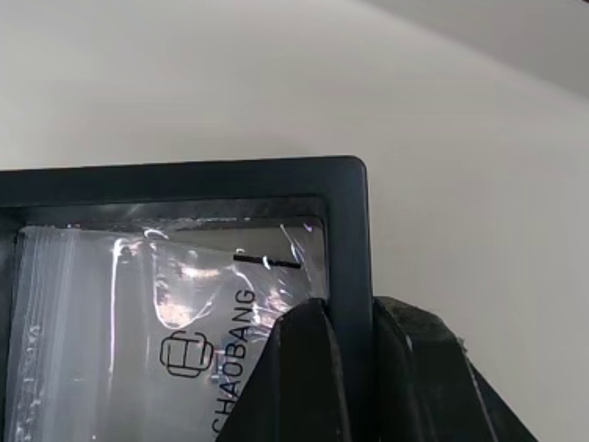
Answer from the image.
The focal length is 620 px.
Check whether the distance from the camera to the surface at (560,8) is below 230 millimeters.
Yes
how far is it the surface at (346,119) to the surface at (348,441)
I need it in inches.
Approx. 3.0 inches
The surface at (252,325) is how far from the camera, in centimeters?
Approx. 9.7 centimeters
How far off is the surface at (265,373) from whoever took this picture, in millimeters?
Approx. 75 millimeters
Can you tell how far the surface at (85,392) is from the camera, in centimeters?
Approx. 9.5 centimeters
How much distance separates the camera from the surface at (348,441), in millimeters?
Approx. 61 millimeters
